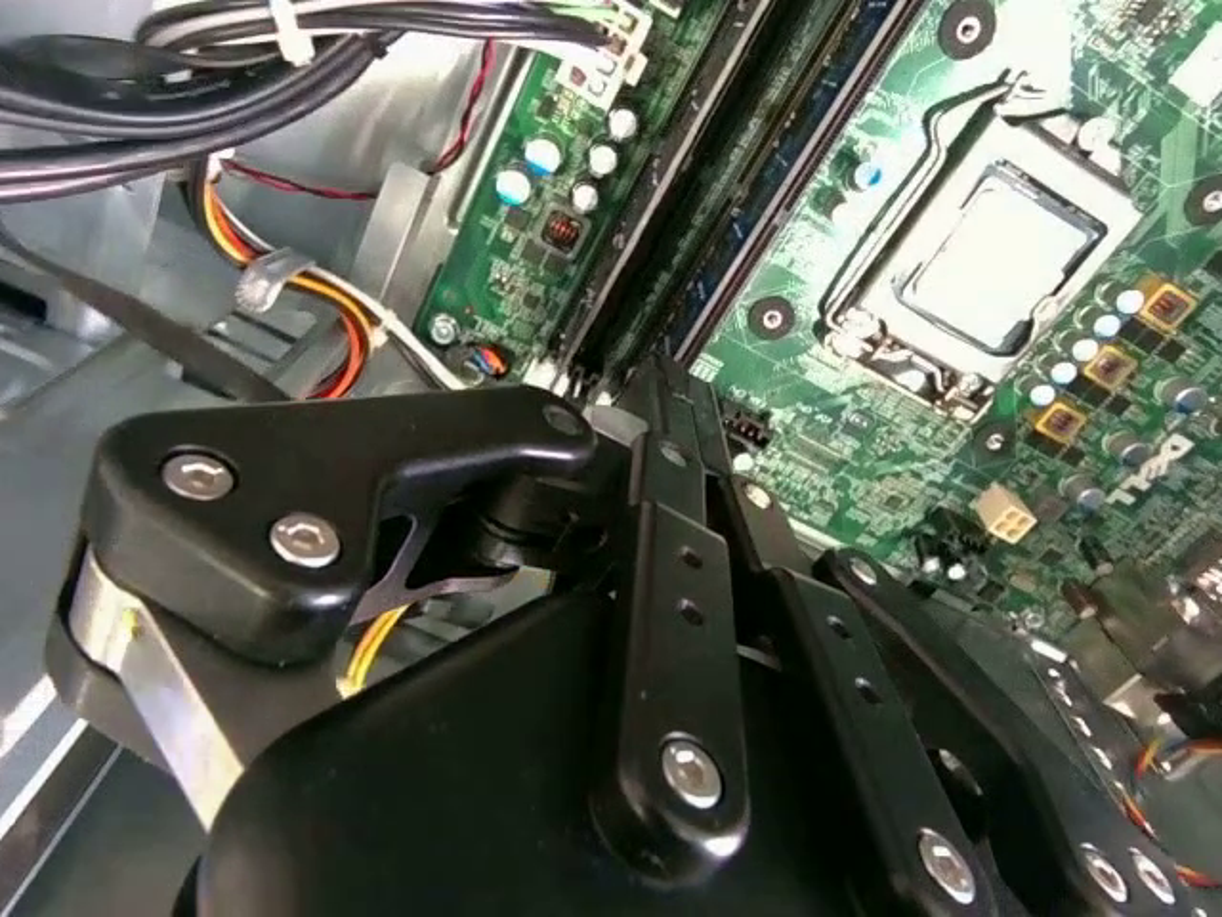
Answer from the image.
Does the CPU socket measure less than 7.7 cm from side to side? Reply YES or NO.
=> YES.
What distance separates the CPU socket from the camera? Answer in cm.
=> 18
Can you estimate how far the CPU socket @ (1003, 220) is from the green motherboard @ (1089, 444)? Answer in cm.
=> 8
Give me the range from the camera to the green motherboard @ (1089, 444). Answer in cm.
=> 21
